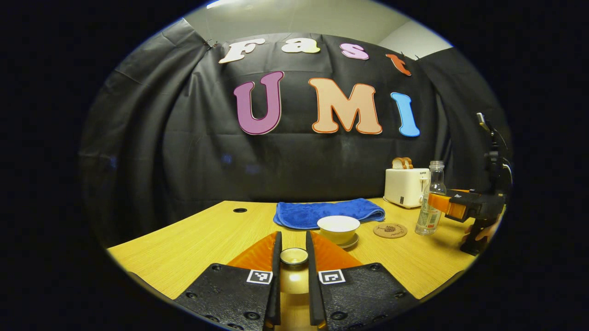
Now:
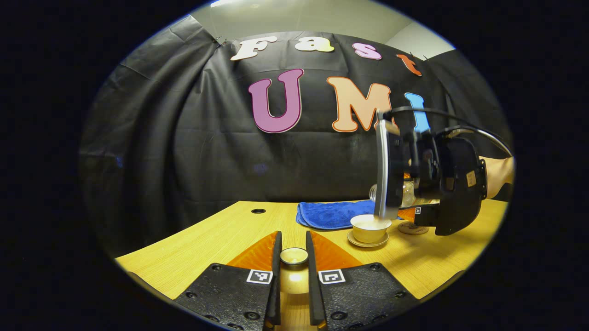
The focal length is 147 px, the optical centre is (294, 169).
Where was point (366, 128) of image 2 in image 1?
[347, 128]
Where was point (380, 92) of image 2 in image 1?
[364, 92]
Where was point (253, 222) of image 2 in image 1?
[233, 221]
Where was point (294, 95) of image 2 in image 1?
[274, 98]
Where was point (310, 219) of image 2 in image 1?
[284, 219]
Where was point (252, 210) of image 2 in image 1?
[234, 209]
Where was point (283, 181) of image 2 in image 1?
[265, 181]
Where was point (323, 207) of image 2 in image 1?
[300, 207]
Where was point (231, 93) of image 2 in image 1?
[217, 95]
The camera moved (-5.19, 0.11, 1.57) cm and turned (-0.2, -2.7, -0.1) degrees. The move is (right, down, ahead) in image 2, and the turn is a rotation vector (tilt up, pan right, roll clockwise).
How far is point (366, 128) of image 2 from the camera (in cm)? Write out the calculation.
In image 1: (347, 128)
Lens distortion: too large to triangulate
Depth ≈ 56.7 cm
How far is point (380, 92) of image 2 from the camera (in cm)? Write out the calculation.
In image 1: (364, 92)
Lens distortion: too large to triangulate
Depth ≈ 54.8 cm
